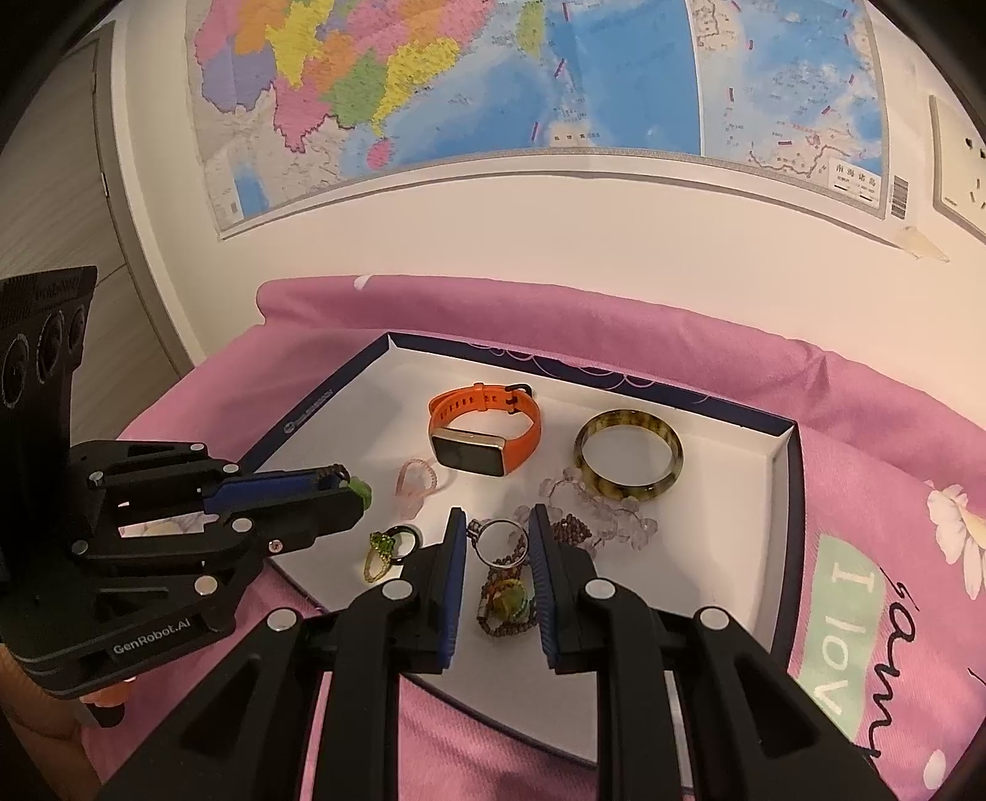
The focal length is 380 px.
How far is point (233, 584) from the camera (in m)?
0.081
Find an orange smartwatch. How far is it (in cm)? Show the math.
Location: (484, 455)
Opposite edges: (429, 429), (541, 429)
Size in the image = 541 - 429 = 112 px
Real size: about 6.1 cm
Depth = focal length * real size / size in the image = 380 * 6.1 / 112 = 20.7 cm
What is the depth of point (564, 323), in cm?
28.0
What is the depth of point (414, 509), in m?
0.195
